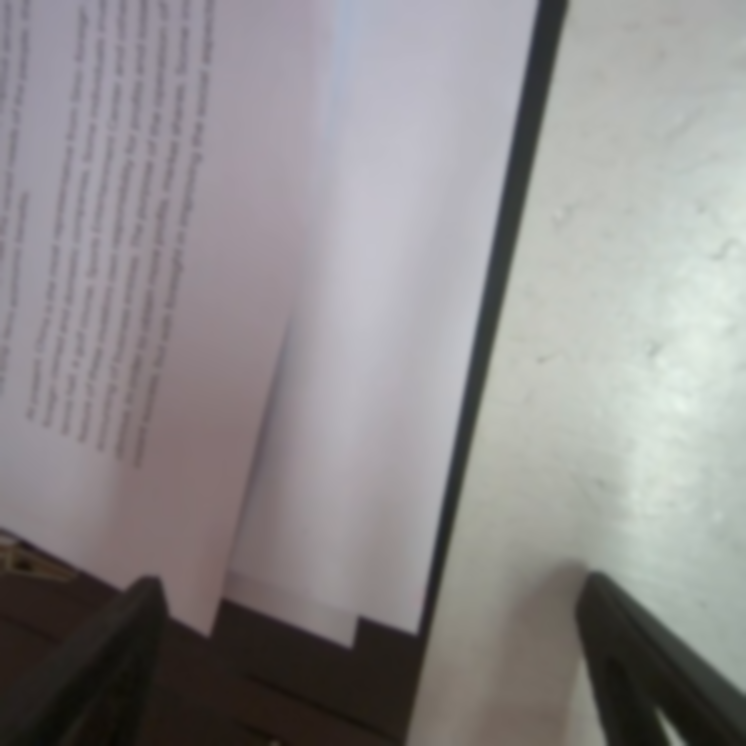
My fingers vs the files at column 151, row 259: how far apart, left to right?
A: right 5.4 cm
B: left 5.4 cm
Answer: B
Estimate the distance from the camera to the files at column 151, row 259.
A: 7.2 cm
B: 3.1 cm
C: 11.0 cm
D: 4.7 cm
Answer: C
